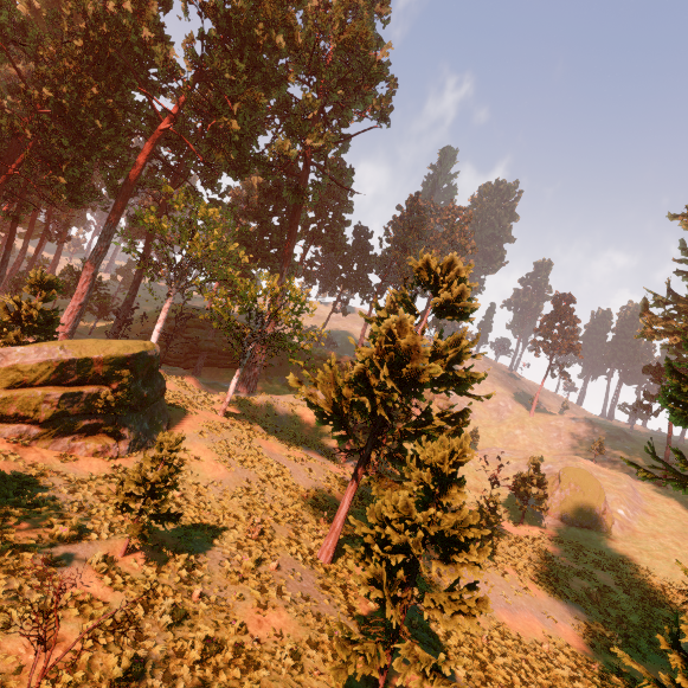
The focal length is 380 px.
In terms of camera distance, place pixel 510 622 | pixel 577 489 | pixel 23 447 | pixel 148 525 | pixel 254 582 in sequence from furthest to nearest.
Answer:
pixel 577 489, pixel 510 622, pixel 23 447, pixel 148 525, pixel 254 582

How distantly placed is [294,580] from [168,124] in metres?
33.8

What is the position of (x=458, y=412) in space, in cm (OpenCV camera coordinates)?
(453, 269, 1510)

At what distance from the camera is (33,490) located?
1237 cm

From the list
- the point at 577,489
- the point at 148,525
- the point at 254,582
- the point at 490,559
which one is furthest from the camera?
the point at 577,489

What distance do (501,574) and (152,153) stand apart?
128ft

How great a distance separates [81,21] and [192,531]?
68.7 m

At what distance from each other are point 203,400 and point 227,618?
65.8ft

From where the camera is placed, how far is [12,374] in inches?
573

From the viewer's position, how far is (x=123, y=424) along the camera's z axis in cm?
1711

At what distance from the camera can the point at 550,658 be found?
16298mm

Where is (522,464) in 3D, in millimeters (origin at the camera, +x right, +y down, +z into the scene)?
(21101, 14198, 45330)

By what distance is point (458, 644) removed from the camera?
14.0 m

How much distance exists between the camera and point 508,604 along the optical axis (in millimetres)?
19481

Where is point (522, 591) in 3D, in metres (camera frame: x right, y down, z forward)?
(9.65, 13.34, 20.91)

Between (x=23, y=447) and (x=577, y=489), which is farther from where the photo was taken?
(x=577, y=489)

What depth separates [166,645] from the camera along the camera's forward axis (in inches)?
332

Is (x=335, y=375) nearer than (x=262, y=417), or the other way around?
(x=335, y=375)

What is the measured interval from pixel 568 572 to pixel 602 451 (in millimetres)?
29841

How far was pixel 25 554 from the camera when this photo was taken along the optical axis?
9.41 m

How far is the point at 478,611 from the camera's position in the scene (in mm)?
8060

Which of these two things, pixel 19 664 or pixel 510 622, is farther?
pixel 510 622

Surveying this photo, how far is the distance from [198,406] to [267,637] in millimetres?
18318
